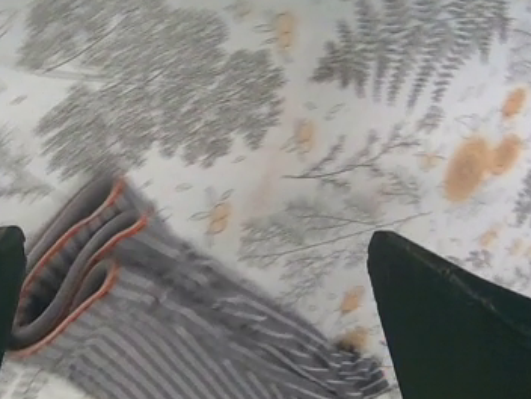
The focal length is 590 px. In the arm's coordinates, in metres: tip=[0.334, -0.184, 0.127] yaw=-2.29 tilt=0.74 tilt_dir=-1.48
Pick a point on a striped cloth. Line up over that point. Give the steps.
Striped cloth: at (154, 330)
Going straight down, the gripper lands at: (52, 129)
Gap right in the image ≈ 0.043 m
Gap up in the image ≈ -0.115 m
Image right, in the arm's axes = (cos(yaw), sin(yaw)) = (cos(-2.29), sin(-2.29)) = (-0.659, -0.752)
Image up, in the arm's axes = (-sin(yaw), cos(yaw)) = (0.752, -0.659)
Move = gap right × image right + gap up × image up = 0.043 × (-0.659, -0.752) + (-0.115) × (0.752, -0.659) = (-0.115, 0.043) m
Target = tip + move = (0.334, -0.184) + (-0.115, 0.043) = (0.219, -0.141) m
Distance to move = √((-0.115)² + 0.043²) = 0.123 m
Lined up before moving (within 0.02 m)? 0.123 ≥ 0.02, so no
